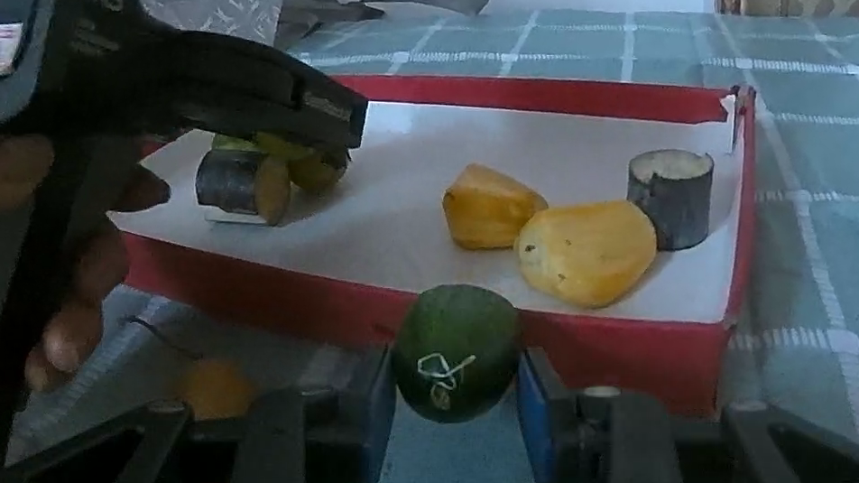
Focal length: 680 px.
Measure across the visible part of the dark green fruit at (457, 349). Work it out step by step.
True span ≈ 2.9 cm
Endpoints: (429, 420), (482, 288)
Span in pixels = √((482 − 429)² + (420 − 288)²) = 142 px
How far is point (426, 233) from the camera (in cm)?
29.2
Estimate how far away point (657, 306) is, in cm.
23.0
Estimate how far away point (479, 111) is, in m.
0.374
